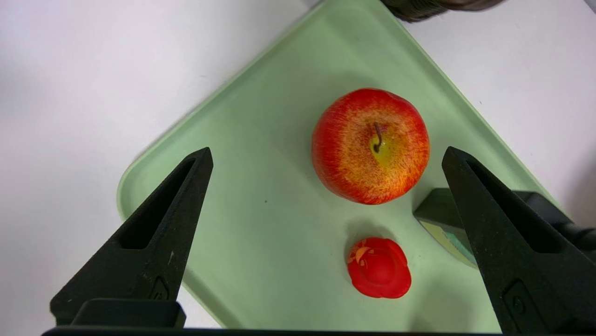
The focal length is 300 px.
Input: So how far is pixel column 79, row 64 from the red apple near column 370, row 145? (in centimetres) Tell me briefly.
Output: Best guess: 23.3 cm.
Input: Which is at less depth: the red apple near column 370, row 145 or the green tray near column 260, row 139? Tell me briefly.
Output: The red apple, I think.
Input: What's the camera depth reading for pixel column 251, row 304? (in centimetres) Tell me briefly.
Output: Roughly 23.8 cm.
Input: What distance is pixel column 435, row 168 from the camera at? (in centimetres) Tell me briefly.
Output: Somewhere near 25.8 cm.
